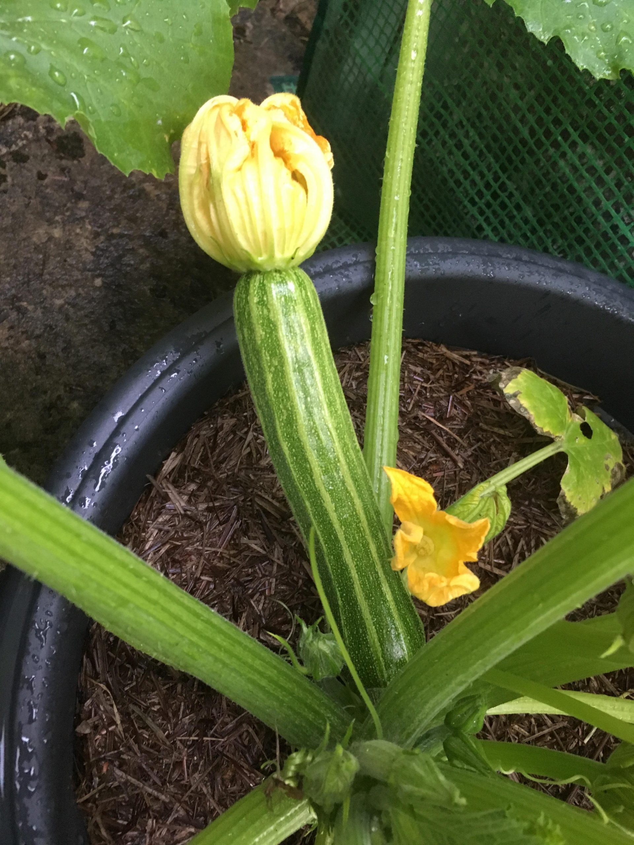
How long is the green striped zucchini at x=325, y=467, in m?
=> Somewhere around 0.189 meters.
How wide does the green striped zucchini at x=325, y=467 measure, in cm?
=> I'd say 3.7 centimeters.
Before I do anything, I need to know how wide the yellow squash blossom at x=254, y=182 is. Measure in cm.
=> I'd estimate 6.4 centimeters.
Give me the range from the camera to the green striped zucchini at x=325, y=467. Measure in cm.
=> It's 40.3 centimeters away.
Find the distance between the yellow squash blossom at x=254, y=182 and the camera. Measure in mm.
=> It's roughly 377 millimeters from the lens.
